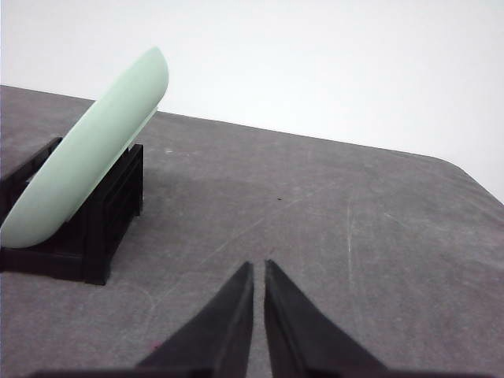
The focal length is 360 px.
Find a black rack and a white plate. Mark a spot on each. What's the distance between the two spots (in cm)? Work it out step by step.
Black rack: pixel (77, 253), depth ≈ 28.2 cm
White plate: pixel (111, 124), depth ≈ 22.2 cm
Offset in the image plane ≈ 10.5 cm
Depth offset = 28.2 − 22.2 = 6.0 cm
Total distance = √(offset in the image plane² + depth offset²) = √(10.5² + 6.0²) = 12.1 cm
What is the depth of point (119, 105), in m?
0.225
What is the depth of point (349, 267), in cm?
36.7
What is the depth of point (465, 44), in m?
0.655
